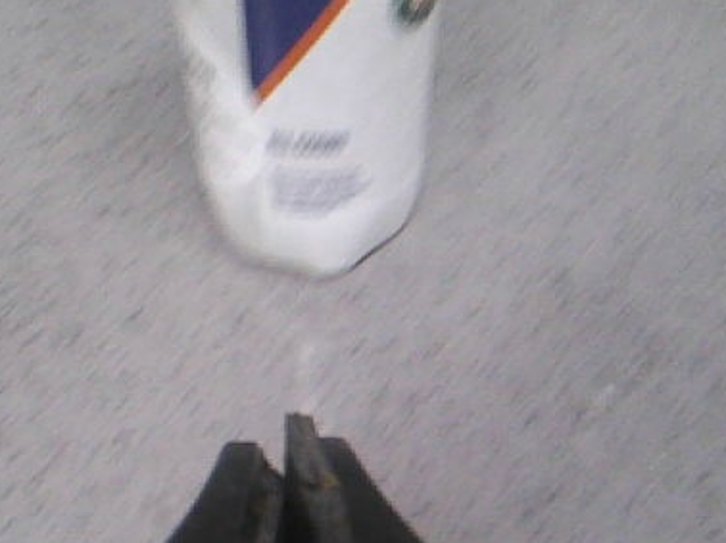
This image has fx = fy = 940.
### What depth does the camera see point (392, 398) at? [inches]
I'd estimate 11.4 inches.

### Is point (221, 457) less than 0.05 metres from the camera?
No.

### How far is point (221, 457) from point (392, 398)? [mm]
176 millimetres

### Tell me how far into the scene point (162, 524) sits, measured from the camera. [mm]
Around 262 millimetres.

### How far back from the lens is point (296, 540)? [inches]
Somewhere near 4.2 inches.

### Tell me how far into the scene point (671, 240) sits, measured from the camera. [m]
About 0.331 metres.

